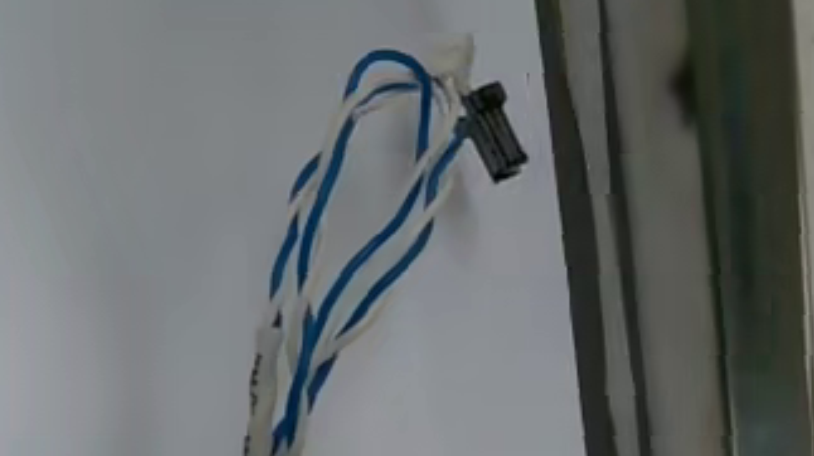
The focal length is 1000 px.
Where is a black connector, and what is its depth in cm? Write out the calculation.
Location: (487, 119)
Endpoints: (478, 90), (508, 178)
Apparent span = √((508 − 478)² + (178 − 90)²) = 93 px
Physical span ≈ 1.4 cm
Distance = focal length × physical span ÷ apparent span = 1000 × 1.4 ÷ 93 = 15.1 cm
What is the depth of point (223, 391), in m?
0.157
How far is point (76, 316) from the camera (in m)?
0.156
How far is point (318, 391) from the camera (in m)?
0.156
